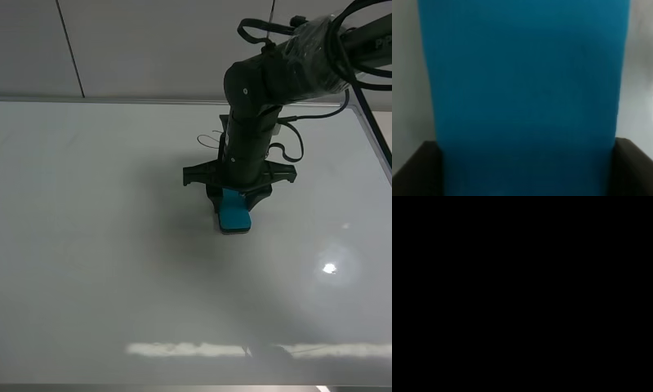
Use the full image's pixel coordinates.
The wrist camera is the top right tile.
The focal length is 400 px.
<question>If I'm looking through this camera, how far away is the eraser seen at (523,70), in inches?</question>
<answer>4.4 inches</answer>
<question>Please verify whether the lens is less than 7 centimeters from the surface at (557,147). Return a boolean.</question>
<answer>false</answer>
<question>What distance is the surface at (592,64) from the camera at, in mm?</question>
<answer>111 millimeters</answer>
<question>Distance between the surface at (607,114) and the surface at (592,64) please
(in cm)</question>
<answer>1.6 centimeters</answer>
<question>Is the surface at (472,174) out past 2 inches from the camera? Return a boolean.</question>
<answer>true</answer>
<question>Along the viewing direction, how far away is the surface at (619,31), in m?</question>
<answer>0.108 meters</answer>
